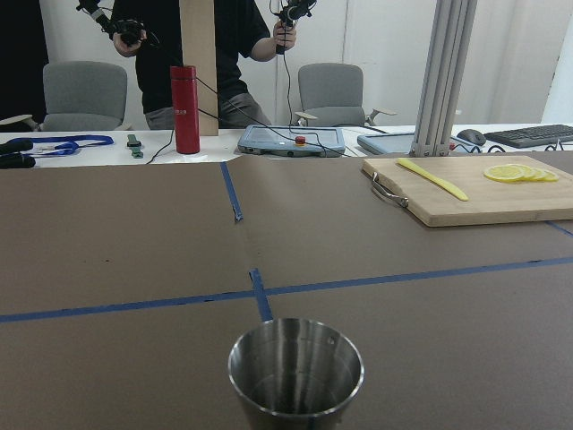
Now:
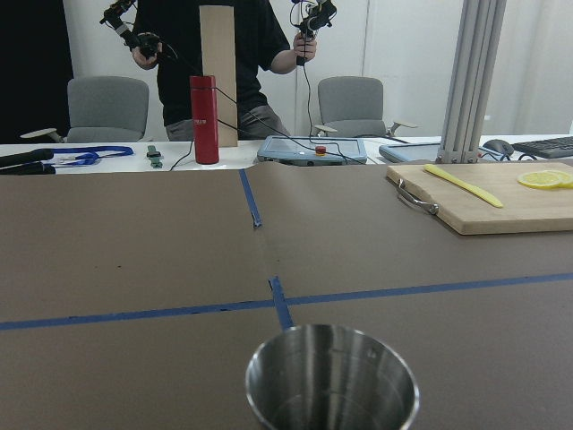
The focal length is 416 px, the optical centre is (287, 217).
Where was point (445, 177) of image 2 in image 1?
[416, 171]
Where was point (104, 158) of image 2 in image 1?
[84, 147]
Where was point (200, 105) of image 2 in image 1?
[180, 95]
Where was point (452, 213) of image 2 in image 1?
[421, 207]
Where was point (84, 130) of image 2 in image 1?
[61, 116]
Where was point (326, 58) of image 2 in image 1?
[306, 44]
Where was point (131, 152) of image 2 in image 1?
[111, 142]
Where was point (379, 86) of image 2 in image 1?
[358, 73]
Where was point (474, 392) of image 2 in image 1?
[430, 371]
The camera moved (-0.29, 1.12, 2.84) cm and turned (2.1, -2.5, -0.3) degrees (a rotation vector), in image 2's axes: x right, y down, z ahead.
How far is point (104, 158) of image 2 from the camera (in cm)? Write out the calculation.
Same point in image 1: (84, 147)
Lens distortion: small
With the camera's turn undone = (84, 147) rotated by (-2.1, 2.5, 0.3) degrees = (107, 163)
Parallax in y = 163 - 158 = 5 px, too small to triangulate
Depth by eye ~ 115.0 cm
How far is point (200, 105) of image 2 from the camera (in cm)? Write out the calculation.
Same point in image 1: (180, 95)
Lens distortion: small
With the camera's turn undone = (180, 95) rotated by (-2.1, 2.5, 0.3) degrees = (201, 112)
Parallax in y = 112 - 105 = 7 px, too small to triangulate
Depth by eye ~ 105.2 cm
